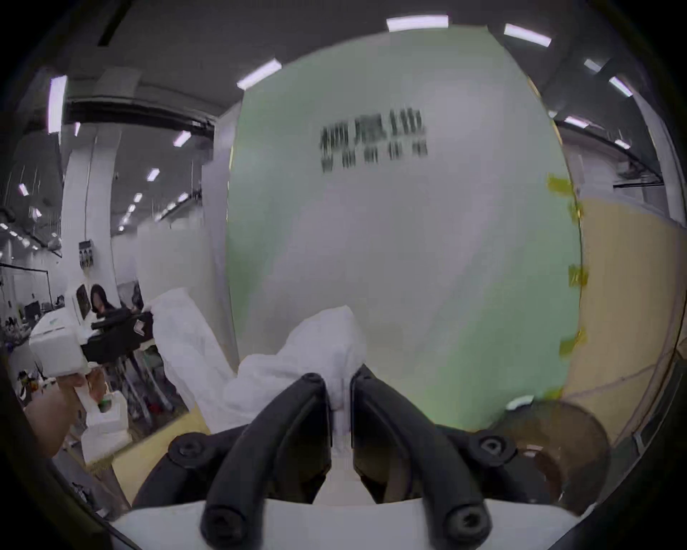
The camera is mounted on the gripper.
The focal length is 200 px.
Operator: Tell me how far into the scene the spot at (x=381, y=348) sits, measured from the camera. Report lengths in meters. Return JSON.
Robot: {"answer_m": 0.502}
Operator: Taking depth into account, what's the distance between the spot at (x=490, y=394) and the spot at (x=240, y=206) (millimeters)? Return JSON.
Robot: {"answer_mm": 996}
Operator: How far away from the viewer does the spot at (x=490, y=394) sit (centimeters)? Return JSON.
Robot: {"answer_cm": 39.0}
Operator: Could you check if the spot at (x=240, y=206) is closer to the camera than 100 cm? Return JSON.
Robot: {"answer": true}
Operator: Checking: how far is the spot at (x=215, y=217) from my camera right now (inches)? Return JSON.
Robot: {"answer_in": 28.5}
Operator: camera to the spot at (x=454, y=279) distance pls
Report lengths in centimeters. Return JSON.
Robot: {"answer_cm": 42.7}
